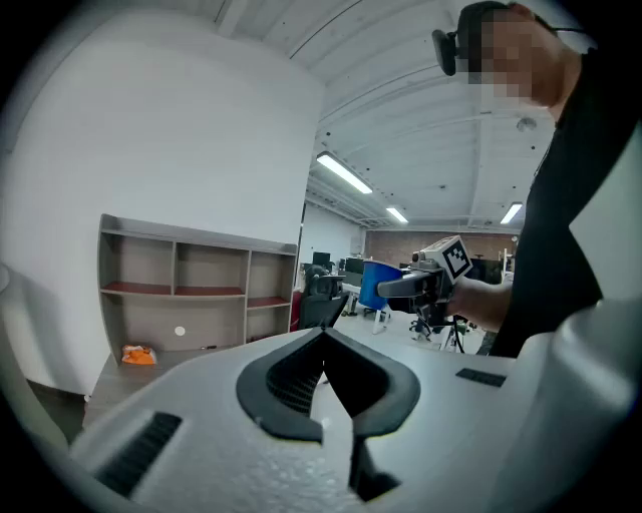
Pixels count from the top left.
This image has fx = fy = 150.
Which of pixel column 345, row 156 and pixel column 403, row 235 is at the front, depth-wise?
Pixel column 345, row 156
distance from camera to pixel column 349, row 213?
4.56 m
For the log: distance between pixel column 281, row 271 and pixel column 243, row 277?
0.26 m
